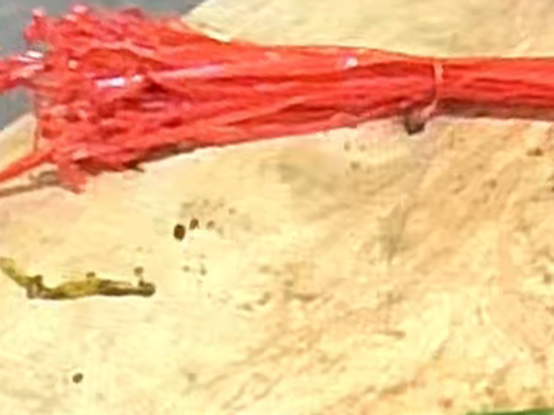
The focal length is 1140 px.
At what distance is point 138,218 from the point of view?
0.470 meters

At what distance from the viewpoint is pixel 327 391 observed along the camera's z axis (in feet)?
1.333

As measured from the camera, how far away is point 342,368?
41.6 centimetres

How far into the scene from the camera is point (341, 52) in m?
0.546

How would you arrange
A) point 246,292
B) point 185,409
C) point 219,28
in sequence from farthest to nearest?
point 219,28 > point 246,292 > point 185,409

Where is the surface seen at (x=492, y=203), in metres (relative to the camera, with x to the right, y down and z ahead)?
(0.094, -0.002, 0.493)

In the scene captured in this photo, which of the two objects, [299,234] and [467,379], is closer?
[467,379]

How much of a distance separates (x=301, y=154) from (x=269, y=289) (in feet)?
0.287

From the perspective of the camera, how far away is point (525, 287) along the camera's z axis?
453 mm

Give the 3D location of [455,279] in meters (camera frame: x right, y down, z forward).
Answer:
(0.071, 0.029, 0.453)

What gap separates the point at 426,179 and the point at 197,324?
5.26 inches

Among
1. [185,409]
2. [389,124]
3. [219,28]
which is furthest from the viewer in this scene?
[219,28]

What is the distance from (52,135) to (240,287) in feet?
0.405

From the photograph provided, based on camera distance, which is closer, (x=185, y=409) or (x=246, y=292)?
(x=185, y=409)

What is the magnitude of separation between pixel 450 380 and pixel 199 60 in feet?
0.670

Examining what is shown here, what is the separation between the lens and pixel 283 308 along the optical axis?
43.6 centimetres

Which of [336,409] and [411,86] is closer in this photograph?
[336,409]

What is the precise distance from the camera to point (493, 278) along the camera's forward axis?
0.455 meters

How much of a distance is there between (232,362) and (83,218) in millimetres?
97

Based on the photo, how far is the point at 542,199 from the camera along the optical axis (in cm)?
49.9

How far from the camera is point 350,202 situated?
1.604 ft

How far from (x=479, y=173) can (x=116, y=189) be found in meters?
0.161

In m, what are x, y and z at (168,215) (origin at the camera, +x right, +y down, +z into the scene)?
(-0.044, 0.003, 0.473)
